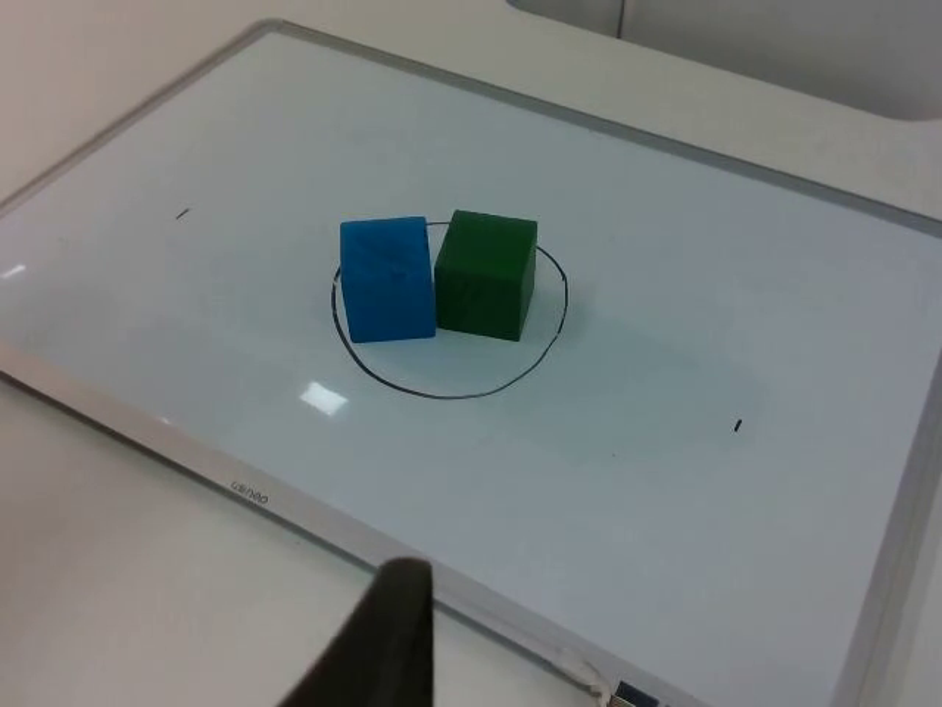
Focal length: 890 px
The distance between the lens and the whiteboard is 44.6 cm.
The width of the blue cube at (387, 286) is 4.9 cm.
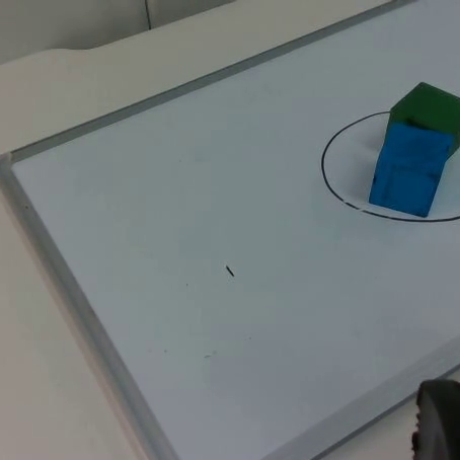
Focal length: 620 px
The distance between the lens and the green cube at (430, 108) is 51.8 cm.
